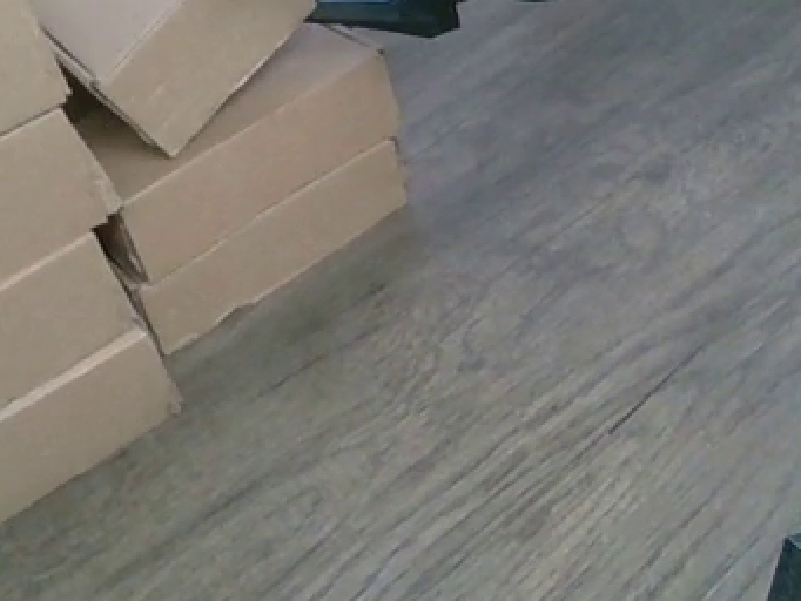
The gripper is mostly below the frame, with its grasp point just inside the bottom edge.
the paper box located at (172,3) distance along gripper axis - 0.375 m.
alignment offset from the gripper's centerline to the paper box located at (172,3) - Left by 0.080 m, up by 0.000 m.
